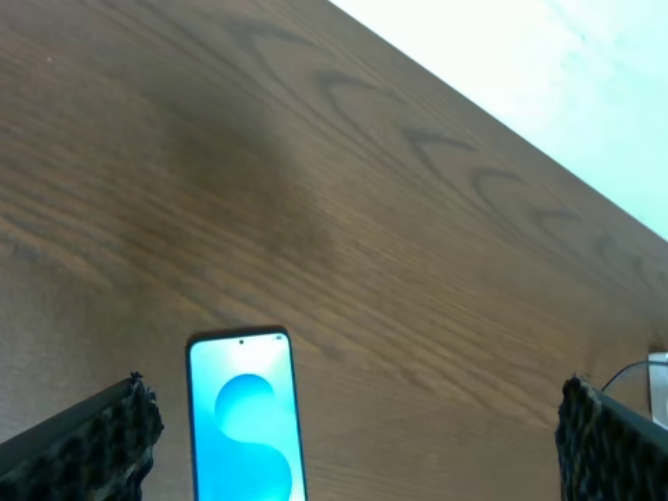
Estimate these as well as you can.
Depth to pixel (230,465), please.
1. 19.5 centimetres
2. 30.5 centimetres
2
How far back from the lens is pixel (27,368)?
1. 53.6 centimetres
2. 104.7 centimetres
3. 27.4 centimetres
3
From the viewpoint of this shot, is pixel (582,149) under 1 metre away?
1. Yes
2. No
1
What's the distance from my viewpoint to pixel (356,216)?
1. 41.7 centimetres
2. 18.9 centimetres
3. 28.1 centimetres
1
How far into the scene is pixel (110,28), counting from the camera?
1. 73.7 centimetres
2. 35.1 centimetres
2
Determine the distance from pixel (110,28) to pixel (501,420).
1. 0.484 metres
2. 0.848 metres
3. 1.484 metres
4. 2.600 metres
1
